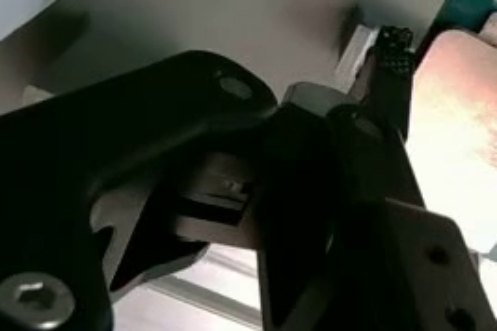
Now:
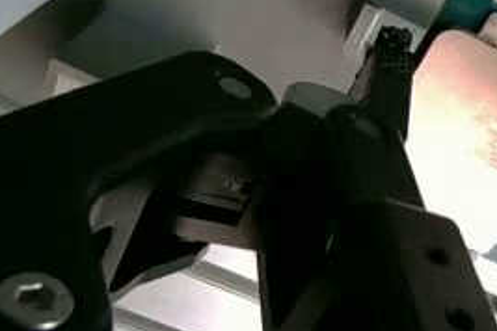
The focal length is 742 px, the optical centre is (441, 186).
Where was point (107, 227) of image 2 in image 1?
on the gripper
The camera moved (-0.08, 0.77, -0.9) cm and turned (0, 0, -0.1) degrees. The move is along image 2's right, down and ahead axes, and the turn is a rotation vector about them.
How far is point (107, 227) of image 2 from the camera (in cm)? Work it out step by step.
Same point in image 1: it moves with the camera, so can't triangulate
Depth ≈ 8.8 cm
